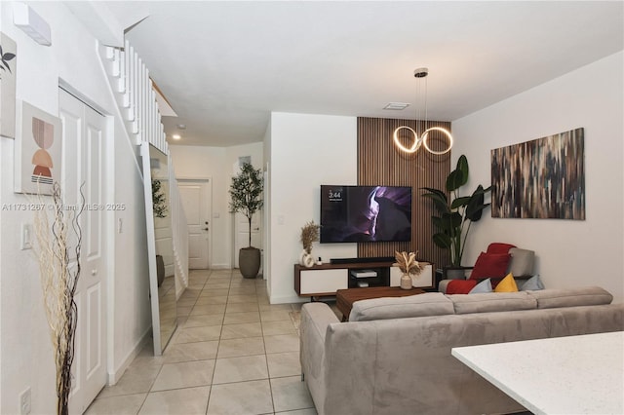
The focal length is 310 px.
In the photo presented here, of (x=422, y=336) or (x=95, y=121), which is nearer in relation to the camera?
(x=422, y=336)

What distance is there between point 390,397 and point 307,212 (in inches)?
118

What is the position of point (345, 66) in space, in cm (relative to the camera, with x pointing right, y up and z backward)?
(32, 133, -296)

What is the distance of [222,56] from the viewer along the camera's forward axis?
2.76 metres

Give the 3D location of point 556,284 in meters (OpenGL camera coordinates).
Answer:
(2.51, -0.80, -3.24)

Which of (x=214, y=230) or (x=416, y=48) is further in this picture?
(x=214, y=230)

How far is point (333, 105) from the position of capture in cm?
410

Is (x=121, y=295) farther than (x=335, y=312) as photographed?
No

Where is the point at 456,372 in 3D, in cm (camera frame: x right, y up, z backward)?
(80, -91, -174)

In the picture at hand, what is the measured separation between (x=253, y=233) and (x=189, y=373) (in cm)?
414

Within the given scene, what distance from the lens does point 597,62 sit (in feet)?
9.39

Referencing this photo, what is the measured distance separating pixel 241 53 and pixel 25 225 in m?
1.99

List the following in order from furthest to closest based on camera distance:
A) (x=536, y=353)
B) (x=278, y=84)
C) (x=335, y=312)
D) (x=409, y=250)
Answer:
(x=409, y=250) → (x=335, y=312) → (x=278, y=84) → (x=536, y=353)

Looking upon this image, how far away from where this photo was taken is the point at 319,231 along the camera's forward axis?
14.7 ft

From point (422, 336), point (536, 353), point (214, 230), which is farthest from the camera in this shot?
point (214, 230)

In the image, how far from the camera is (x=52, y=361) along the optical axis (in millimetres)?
1718

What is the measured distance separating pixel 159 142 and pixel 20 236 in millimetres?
2170

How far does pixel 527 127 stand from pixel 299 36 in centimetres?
282

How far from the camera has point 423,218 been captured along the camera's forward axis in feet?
16.1

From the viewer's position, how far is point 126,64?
252 cm

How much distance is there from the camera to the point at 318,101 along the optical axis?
394 centimetres

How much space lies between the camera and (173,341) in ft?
10.5

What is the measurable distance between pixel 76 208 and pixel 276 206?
8.55 feet
